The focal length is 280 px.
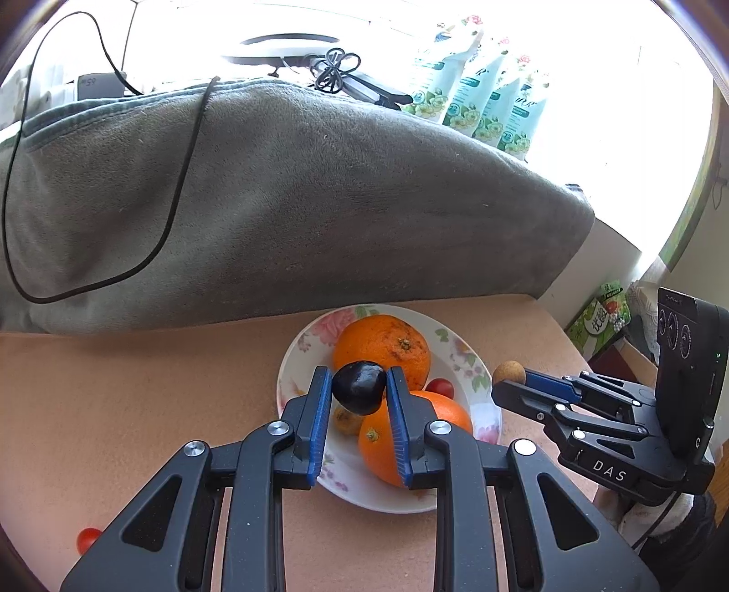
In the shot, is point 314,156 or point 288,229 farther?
point 288,229

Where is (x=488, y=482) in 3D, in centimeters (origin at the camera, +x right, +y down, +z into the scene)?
(3.9, 5.4, 6.4)

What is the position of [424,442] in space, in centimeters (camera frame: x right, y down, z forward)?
(2.0, 4.2, 7.5)

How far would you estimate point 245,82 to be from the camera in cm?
12.6

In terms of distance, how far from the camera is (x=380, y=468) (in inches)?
5.45

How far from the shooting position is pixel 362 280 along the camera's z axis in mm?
244

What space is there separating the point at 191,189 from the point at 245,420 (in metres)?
0.161

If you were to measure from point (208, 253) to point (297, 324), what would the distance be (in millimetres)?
109

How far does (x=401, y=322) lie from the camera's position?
210 mm

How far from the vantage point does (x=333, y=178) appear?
0.522 feet

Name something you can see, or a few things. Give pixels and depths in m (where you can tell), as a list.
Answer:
- small yellowish fruit (346, 420): 0.179 m
- cherry tomato (440, 388)
- dark plum (359, 386): 0.114 m

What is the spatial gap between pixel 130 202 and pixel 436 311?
30.3cm

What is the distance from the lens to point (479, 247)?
0.268m

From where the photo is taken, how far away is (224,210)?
15.2cm

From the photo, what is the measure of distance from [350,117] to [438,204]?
10.0 cm

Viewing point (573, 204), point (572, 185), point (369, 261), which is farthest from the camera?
point (572, 185)

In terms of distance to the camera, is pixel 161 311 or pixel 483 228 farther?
pixel 483 228

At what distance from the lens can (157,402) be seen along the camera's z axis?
16.2 centimetres
